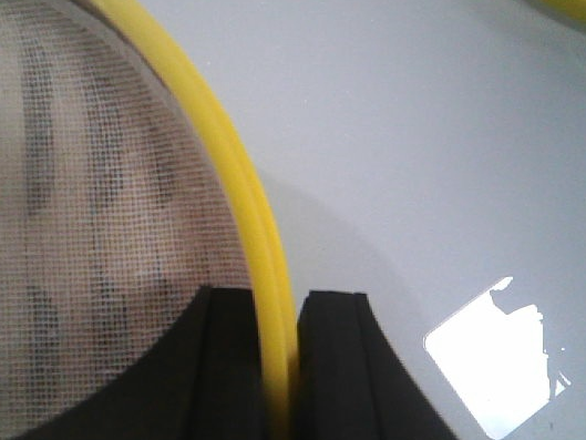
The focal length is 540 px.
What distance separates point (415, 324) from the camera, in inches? 8.8
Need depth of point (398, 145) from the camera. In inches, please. 9.2
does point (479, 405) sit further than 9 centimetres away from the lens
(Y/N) Y
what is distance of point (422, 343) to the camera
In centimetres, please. 22.3
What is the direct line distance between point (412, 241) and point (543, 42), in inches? 4.3
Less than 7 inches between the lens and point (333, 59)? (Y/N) N
